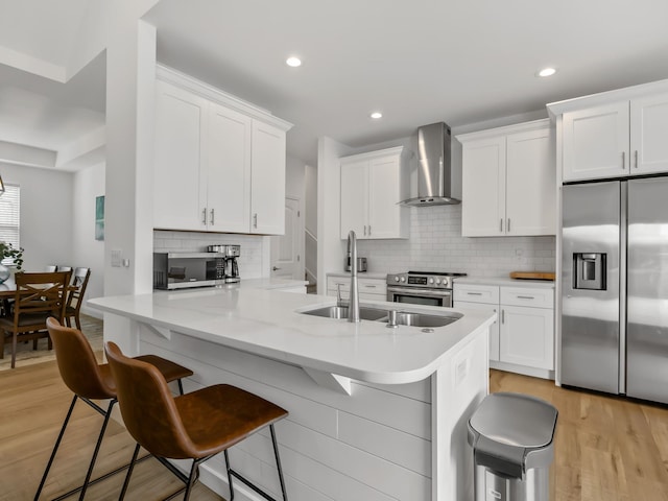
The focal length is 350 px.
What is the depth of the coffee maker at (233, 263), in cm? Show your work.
Endpoints: (232, 244), (232, 283)
True span ≈ 38.4 cm
Span in pixels = 283 - 244 = 39 px
Depth = focal length × true span / span in pixels = 350 × 38.4 / 39 = 344.6 cm
